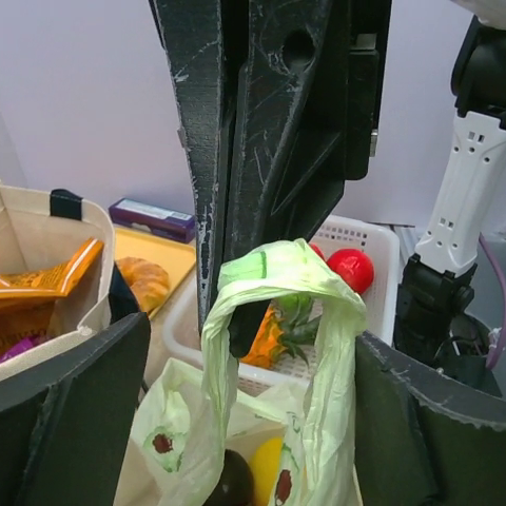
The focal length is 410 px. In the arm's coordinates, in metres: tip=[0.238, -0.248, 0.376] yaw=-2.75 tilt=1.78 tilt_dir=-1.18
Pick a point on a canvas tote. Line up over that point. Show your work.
Canvas tote: at (14, 226)
Going straight down, the gripper lands at: (240, 324)
Offset right in the picture ≈ -0.282 m
Offset up in the picture ≈ 0.305 m
Picture right, in the arm's axes = (cos(yaw), sin(yaw)) = (cos(-2.75), sin(-2.75)) = (-0.924, -0.382)
Picture up, in the arm's axes = (-sin(yaw), cos(yaw)) = (0.382, -0.924)
Move = offset right * picture right + offset up * picture up = -0.282 * (-0.924, -0.382) + 0.305 * (0.382, -0.924) = (0.377, -0.174) m
Target = tip + move = (0.238, -0.248) + (0.377, -0.174) = (0.615, -0.422) m
Length of the move = sqrt(0.377^2 + (-0.174)^2) = 0.415 m
Lined up before moving (within 0.02 m)? 0.415 >= 0.02, so no
